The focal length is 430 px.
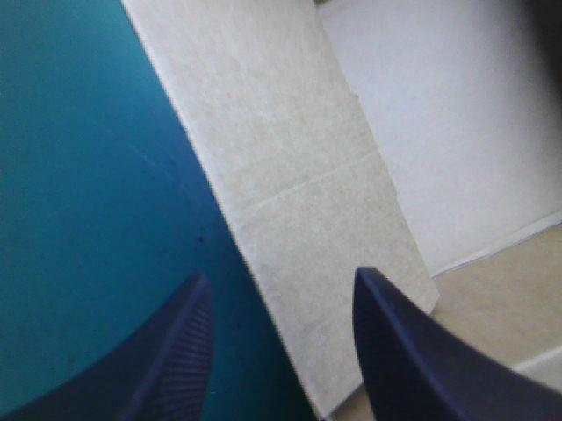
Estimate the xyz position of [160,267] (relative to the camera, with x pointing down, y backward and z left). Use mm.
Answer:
(49, -274, 74)

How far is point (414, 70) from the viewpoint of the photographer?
0.282 meters

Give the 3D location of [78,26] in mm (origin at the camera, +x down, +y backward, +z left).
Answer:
(-105, -285, 129)

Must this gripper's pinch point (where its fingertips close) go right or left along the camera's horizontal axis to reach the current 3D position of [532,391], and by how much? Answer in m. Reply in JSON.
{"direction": "right", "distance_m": 0.035}

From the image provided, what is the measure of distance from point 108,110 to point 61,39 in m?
0.055

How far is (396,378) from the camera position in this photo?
84 mm

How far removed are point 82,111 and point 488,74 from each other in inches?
10.35

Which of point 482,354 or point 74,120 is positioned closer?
point 482,354

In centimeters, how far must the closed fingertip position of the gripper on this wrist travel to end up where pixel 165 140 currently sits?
18.8

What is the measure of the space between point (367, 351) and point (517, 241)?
0.720ft

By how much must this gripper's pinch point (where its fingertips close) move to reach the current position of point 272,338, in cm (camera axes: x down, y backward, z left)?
(6.4, -15.7, 0.5)

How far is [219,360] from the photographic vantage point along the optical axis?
0.270 m

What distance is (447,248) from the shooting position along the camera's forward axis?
281 mm

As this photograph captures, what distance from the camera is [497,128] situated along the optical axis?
282mm

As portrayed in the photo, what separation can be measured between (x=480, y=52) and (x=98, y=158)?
0.834 ft

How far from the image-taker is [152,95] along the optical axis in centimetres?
28.3

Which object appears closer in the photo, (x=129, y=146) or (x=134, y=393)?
(x=134, y=393)

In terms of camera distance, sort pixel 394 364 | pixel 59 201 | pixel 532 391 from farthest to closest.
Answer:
pixel 59 201 > pixel 394 364 > pixel 532 391

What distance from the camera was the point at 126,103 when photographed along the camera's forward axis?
28.2 cm

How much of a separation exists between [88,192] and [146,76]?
0.272 feet

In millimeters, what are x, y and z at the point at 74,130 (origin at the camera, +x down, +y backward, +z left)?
(-38, -281, 130)

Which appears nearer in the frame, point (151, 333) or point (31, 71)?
point (151, 333)

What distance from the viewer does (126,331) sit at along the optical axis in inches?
10.40

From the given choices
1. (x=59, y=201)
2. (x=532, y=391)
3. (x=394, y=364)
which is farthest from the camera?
(x=59, y=201)

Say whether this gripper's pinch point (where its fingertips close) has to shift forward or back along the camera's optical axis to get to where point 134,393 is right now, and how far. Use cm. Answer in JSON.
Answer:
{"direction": "back", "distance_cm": 5.4}

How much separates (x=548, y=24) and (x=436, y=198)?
0.128 metres

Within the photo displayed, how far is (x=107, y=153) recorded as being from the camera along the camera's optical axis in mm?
280
